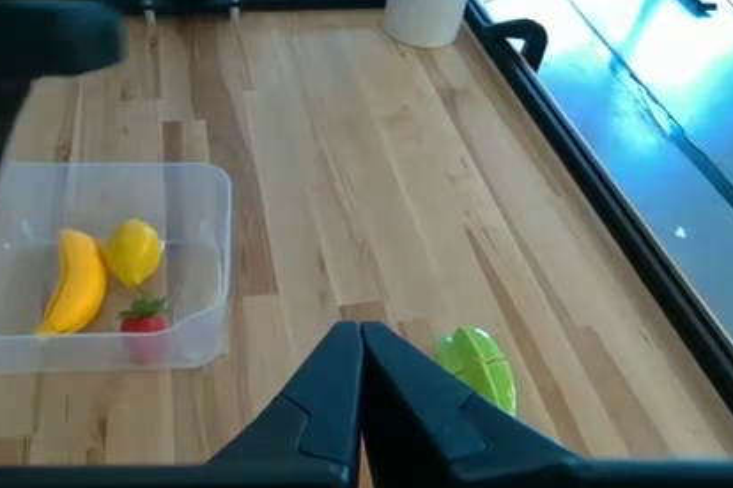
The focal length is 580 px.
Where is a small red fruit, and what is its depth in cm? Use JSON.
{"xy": [144, 319], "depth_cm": 42.5}
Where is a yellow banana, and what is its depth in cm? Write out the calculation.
Position in the image: (80, 287)
Edge pixels: (56, 282), (105, 294)
Size in the image = sqrt((105 - 56)^2 + (294 - 282)^2) = 50 px
Real size: about 3.6 cm
Depth = focal length * real size / size in the image = 580 * 3.6 / 50 = 41.8 cm
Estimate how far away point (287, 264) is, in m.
0.487
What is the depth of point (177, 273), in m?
0.471
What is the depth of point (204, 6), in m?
0.704
